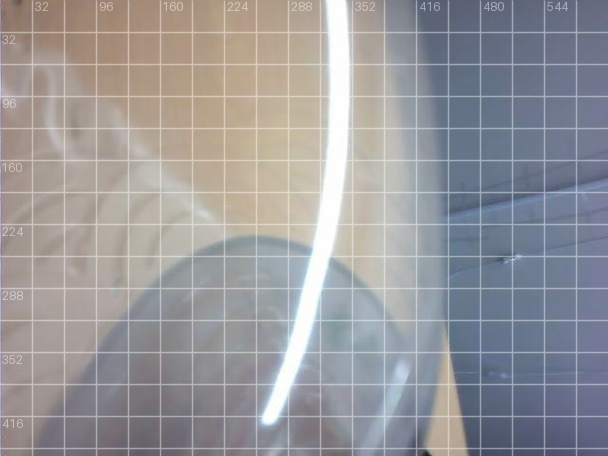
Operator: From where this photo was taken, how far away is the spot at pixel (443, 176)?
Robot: 183 cm
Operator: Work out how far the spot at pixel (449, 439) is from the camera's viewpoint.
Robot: 52 cm
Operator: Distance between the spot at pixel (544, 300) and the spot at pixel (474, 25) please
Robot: 113 cm
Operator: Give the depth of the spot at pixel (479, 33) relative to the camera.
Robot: 178 cm
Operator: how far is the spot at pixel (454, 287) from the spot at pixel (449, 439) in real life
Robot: 132 cm
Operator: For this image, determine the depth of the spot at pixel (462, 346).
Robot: 173 cm
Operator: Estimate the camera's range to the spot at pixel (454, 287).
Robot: 177 cm
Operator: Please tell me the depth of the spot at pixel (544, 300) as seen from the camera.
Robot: 159 cm
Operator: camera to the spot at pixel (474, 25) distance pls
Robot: 179 cm
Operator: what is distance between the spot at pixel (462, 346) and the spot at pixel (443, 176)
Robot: 70 cm
